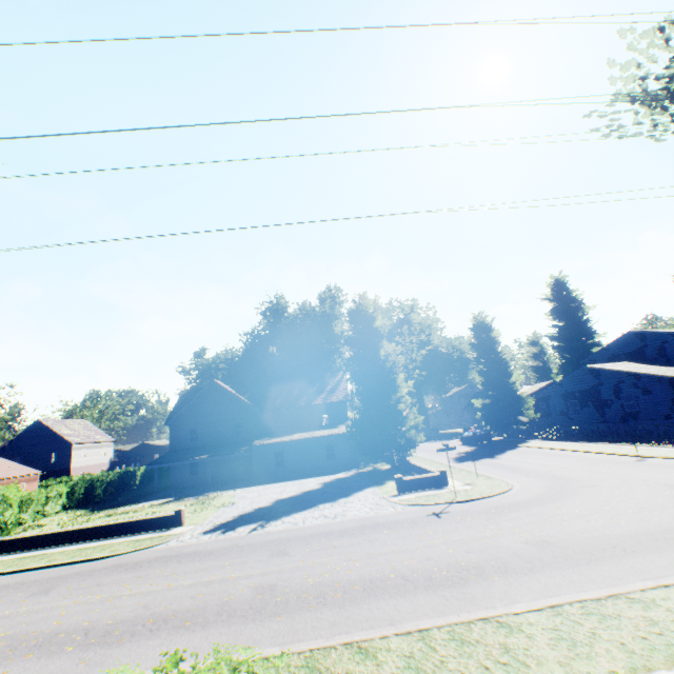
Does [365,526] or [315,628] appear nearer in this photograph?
[315,628]

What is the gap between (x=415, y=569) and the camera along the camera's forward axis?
9.31m

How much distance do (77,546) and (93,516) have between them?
10.2 meters

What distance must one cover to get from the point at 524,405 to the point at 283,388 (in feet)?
97.9

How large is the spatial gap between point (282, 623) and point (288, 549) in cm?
498

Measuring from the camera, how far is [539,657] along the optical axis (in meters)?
5.38

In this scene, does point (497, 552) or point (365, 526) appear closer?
point (497, 552)

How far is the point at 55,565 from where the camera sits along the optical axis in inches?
559

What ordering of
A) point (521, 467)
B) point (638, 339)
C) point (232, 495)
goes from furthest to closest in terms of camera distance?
1. point (638, 339)
2. point (232, 495)
3. point (521, 467)

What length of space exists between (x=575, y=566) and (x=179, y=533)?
1623 cm

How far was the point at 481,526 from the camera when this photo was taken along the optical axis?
39.3 ft

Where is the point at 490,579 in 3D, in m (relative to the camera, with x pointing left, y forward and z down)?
(-3.74, 8.22, 5.92)

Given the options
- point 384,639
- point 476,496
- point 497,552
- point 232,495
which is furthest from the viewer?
point 232,495

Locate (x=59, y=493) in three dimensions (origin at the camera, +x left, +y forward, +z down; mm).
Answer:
(25179, 30578, 14190)

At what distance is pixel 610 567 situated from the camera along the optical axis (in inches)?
317

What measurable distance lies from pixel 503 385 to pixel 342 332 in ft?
76.0

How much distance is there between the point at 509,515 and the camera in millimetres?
12695

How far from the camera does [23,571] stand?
14086mm

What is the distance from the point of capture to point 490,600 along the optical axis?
7.34m

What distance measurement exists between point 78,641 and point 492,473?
67.7ft

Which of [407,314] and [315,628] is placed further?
[407,314]

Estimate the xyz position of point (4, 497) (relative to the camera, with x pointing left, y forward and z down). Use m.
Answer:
(23.89, 24.23, 11.55)

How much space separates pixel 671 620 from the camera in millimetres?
5797
